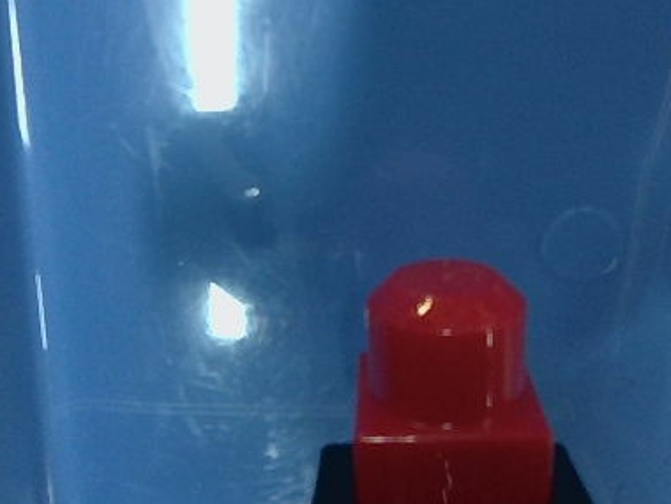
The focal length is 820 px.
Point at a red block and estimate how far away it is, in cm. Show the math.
Location: (454, 442)
Edge pixels: (355, 440), (553, 440)
Size in pixels = 553 - 355 = 198 px
Actual size: about 3.1 cm
Depth = focal length * actual size / size in pixels = 820 * 3.1 / 198 = 12.8 cm
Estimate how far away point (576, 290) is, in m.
0.17
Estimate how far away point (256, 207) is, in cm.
15.6
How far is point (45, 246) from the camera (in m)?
0.16
